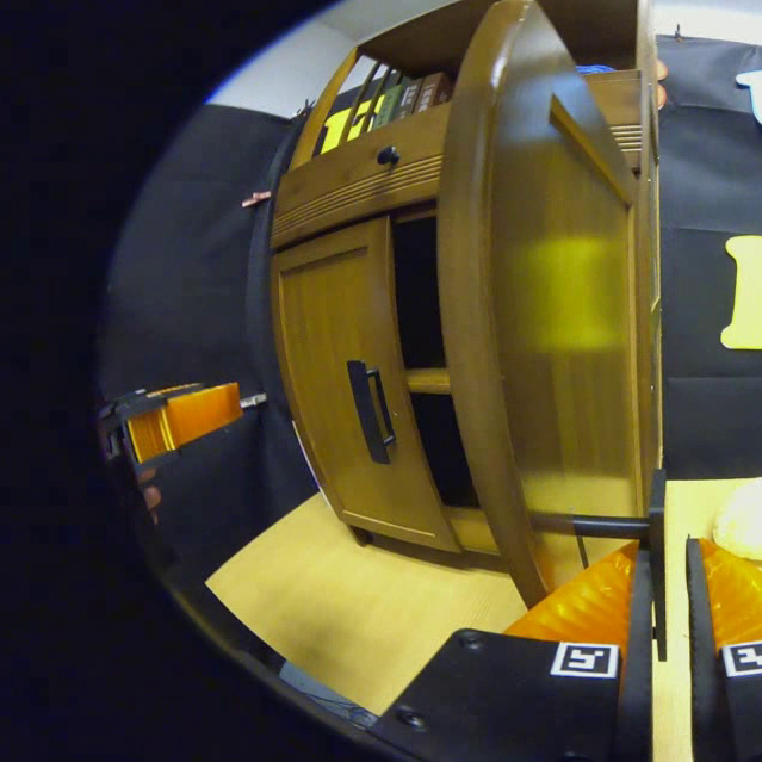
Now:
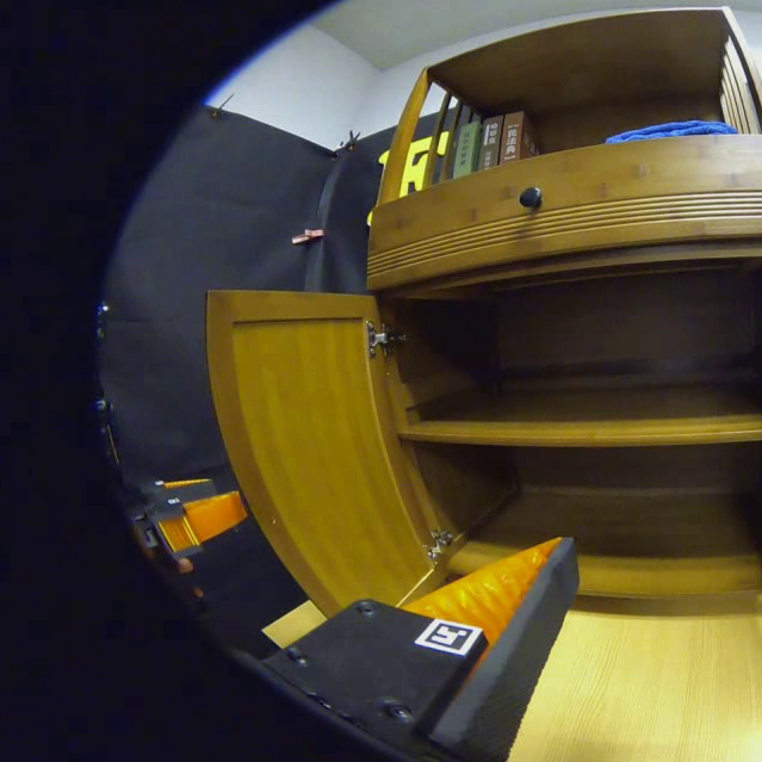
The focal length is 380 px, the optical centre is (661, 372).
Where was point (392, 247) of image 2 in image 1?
[289, 210]
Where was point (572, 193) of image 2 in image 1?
[425, 147]
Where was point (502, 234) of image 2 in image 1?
[367, 190]
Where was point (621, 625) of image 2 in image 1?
[495, 576]
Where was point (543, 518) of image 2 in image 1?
hidden
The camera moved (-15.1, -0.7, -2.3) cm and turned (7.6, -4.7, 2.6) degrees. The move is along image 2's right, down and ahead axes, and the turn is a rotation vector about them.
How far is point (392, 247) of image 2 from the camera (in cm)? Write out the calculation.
Match in image 1: (289, 210)
Lens distortion: too large to triangulate
Estimated depth: about 37.6 cm
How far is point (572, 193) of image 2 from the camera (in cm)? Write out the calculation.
Match in image 1: (425, 147)
Lens distortion: too large to triangulate
Estimated depth: about 36.8 cm
